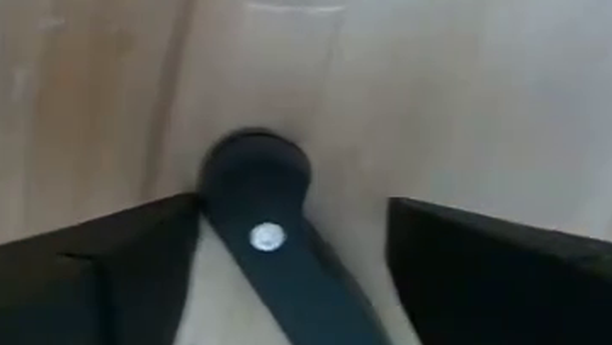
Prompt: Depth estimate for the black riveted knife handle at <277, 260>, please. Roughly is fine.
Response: 9 cm.

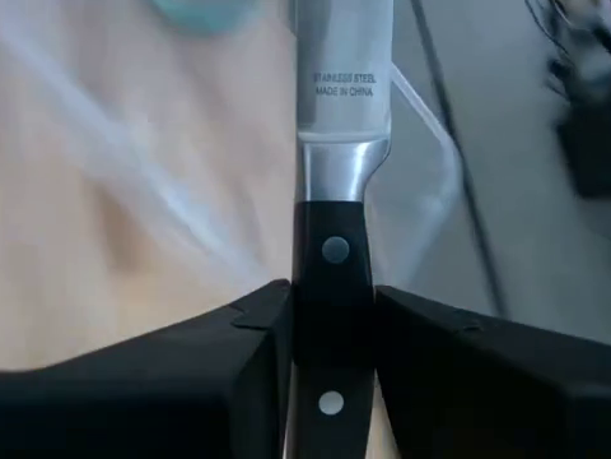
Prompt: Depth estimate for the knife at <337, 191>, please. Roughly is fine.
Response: 11 cm.

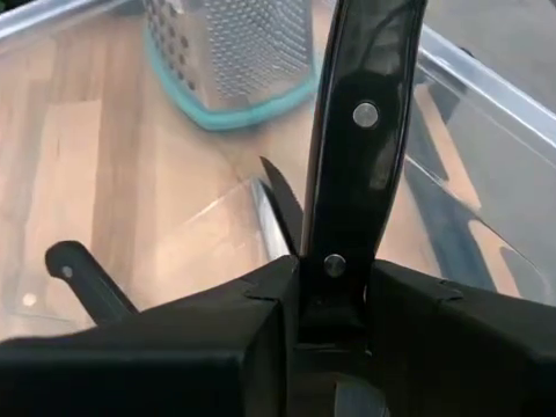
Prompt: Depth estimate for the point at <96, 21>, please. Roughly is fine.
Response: 37 cm.

